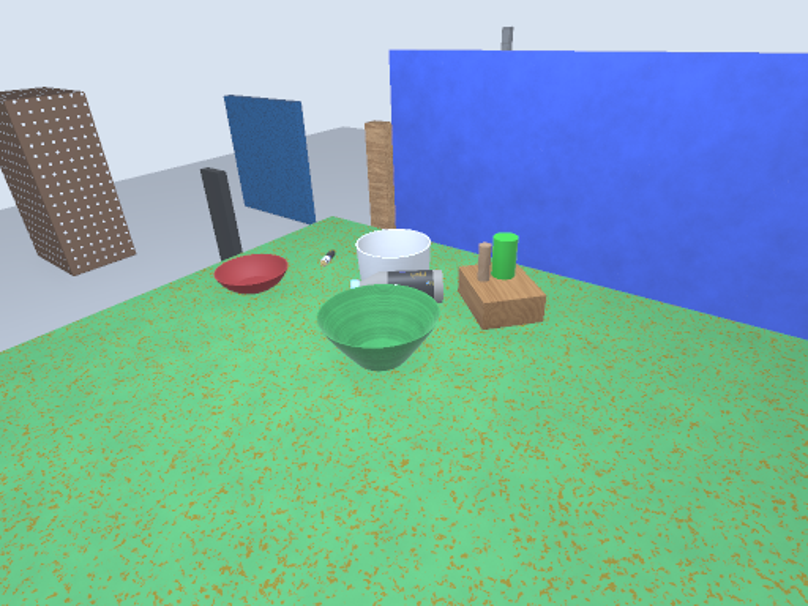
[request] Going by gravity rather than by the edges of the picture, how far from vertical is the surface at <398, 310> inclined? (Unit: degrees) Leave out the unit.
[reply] 34
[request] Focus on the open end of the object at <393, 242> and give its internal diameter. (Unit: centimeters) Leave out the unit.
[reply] 13
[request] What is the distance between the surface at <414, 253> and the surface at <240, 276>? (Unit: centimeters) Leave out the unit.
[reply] 33
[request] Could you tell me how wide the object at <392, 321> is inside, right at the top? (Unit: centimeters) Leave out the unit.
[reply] 17
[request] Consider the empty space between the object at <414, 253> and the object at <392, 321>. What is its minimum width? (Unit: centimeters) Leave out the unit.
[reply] 10
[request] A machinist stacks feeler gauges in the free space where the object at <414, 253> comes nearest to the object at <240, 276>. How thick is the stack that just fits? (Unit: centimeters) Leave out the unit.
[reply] 13
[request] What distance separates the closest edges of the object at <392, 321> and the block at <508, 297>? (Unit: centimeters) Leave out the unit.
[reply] 8
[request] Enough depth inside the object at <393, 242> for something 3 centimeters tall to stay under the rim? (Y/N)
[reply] Y.
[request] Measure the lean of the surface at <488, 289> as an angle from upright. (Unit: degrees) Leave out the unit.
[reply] 89
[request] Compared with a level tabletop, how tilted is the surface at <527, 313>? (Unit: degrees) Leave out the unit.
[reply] 90
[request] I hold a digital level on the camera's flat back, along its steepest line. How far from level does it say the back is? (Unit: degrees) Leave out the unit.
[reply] 60
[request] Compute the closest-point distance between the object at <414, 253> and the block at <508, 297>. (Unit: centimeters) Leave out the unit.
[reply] 6
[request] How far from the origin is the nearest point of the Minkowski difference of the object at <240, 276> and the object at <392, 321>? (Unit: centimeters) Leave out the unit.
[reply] 18
